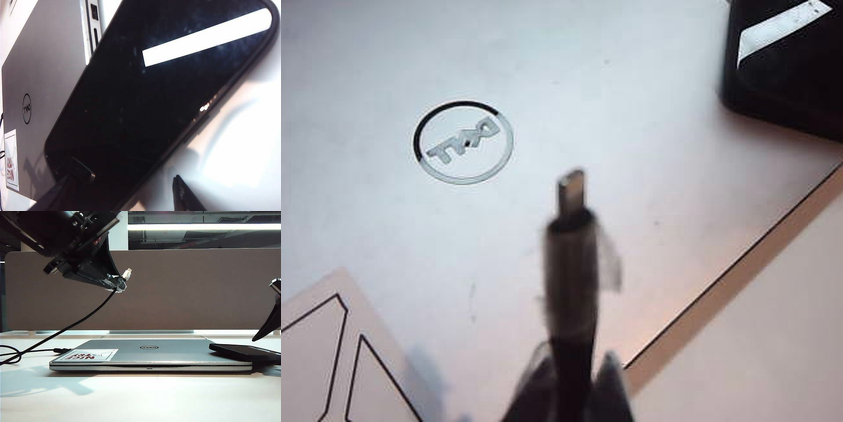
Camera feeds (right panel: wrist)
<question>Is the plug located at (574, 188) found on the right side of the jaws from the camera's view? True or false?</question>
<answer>False.</answer>
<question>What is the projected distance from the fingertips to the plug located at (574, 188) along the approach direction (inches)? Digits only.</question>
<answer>5.6</answer>
